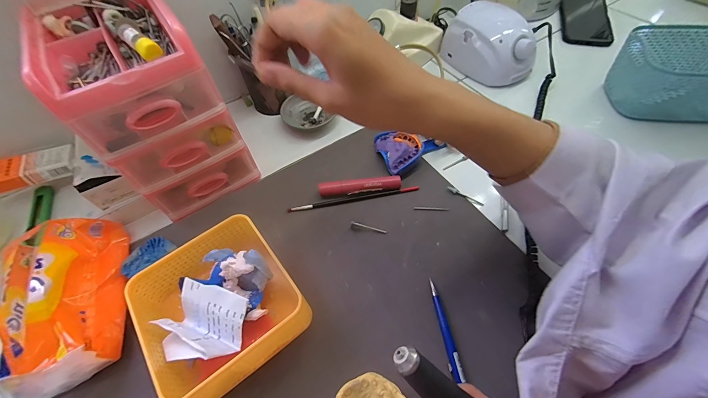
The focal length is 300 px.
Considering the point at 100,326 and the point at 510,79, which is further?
the point at 510,79

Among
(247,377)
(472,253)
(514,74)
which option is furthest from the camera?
(514,74)

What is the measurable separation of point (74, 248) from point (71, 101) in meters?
0.169

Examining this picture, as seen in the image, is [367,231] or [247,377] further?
[367,231]

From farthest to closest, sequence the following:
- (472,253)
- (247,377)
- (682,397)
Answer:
(472,253) → (247,377) → (682,397)

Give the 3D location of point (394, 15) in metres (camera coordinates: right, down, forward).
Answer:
(0.066, -0.297, 0.492)

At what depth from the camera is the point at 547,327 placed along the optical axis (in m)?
0.225

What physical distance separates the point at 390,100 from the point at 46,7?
0.401 metres

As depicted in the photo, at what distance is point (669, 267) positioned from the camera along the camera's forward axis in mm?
198

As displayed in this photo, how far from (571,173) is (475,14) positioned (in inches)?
15.67

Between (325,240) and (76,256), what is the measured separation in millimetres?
268

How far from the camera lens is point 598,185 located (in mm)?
223

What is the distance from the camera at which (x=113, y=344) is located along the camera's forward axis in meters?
0.297

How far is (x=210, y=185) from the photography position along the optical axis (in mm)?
399

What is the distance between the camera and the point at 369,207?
1.280 ft

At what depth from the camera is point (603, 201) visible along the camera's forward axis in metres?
0.224

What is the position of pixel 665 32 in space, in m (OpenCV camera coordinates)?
(0.450, -0.241, 0.440)

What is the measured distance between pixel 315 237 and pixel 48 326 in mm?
258

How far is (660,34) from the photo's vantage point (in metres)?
0.446

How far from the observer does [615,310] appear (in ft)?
0.720

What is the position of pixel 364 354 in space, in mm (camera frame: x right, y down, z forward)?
(11, 155, 303)

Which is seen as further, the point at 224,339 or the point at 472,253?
the point at 472,253

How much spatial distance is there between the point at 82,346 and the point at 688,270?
0.469 meters
